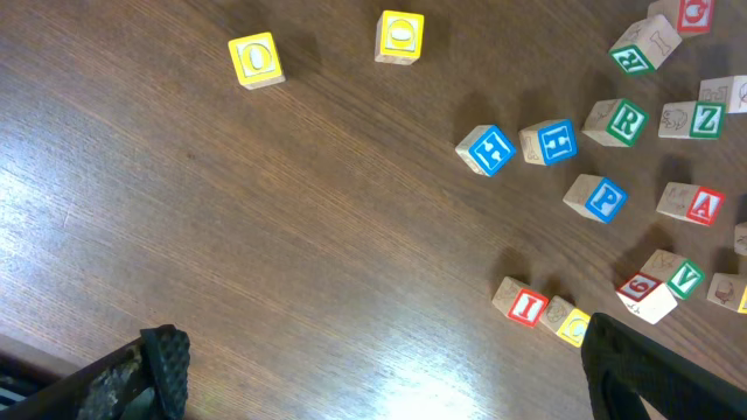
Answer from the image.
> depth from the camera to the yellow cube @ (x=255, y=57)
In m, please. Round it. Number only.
0.26
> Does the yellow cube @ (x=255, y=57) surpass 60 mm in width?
No
